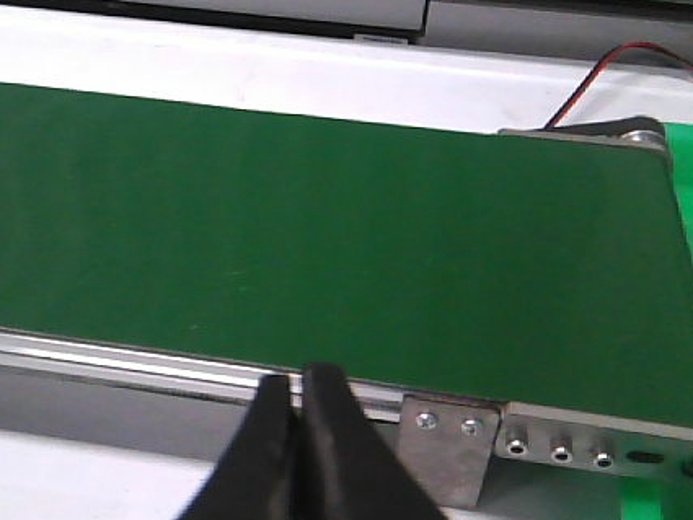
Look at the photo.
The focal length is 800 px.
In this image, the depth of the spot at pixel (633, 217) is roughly 345mm.
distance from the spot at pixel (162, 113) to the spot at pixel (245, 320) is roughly 134mm
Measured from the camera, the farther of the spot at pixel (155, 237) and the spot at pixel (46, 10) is the spot at pixel (46, 10).
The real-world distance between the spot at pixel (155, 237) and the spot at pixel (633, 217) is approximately 202mm.
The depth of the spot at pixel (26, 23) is 540mm.
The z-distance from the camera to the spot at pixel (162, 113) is 385mm.
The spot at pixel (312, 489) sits 91mm from the camera.
